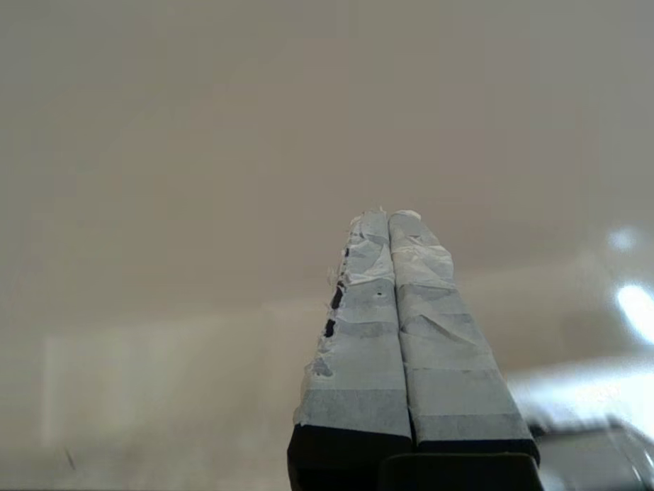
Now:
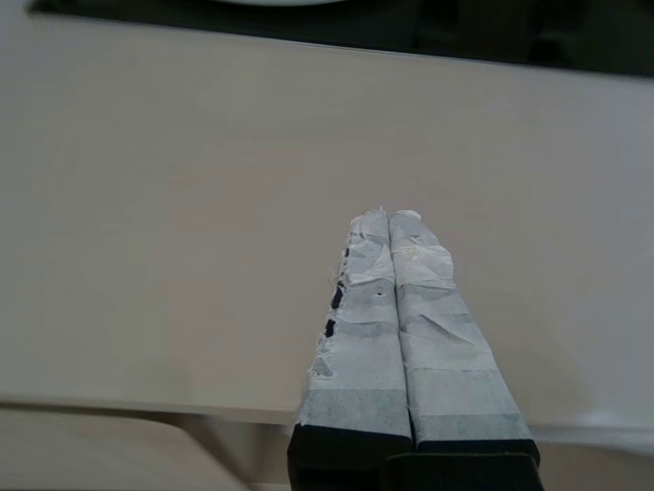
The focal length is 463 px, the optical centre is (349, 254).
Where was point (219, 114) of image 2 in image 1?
[123, 63]
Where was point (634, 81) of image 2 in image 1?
out of view
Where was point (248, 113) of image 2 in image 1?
[159, 53]
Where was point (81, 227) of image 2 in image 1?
[10, 259]
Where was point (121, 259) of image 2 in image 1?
[66, 288]
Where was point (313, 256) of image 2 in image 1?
[279, 231]
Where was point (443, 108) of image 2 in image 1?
out of view
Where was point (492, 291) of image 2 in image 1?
[493, 226]
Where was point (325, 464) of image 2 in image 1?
on the gripper
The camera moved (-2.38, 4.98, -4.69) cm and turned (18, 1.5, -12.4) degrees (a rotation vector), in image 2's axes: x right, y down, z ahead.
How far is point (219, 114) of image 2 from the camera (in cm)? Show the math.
In image 1: (123, 63)
Lens distortion: small
With the camera's turn undone = (123, 63) rotated by (-18, -1.5, 12.4) degrees = (156, 175)
Shift in x = 156 − 219 = -63 px
Pixels from centre = 156 − 349 = -193 px
Depth = (focal length × move right − pixels from centre × move ahead) ÷ shift = (463 × (-2.38) − (-193) × (-4.69)) ÷ (-63) = (-1101.94 − 905.17) ÷ (-63) = -2007.11 ÷ (-63) = 31.9 cm
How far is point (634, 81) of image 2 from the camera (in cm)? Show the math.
In image 1: out of view, so can't triangulate
Depth by eye ≈ 38.6 cm
